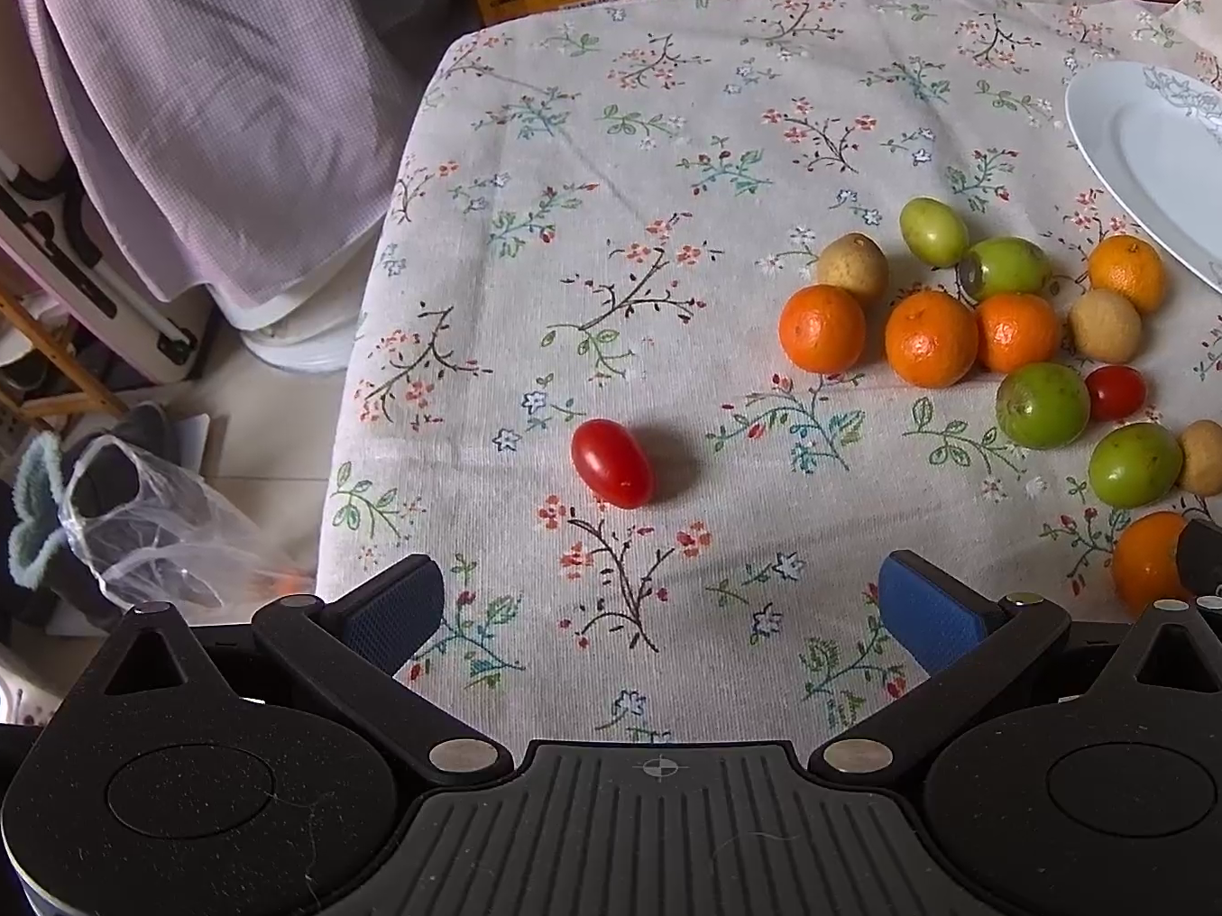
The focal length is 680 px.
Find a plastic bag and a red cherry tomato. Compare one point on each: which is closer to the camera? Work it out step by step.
Plastic bag: pixel (222, 554), depth ~ 40.2 cm
Red cherry tomato: pixel (608, 460), depth ~ 19.9 cm
Depths: 19.9 < 40.2
Closer to the camera: red cherry tomato
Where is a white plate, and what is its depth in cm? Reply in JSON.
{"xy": [1219, 187], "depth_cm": 25.7}
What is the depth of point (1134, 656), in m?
0.07
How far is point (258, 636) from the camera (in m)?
0.08
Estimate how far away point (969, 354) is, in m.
0.20
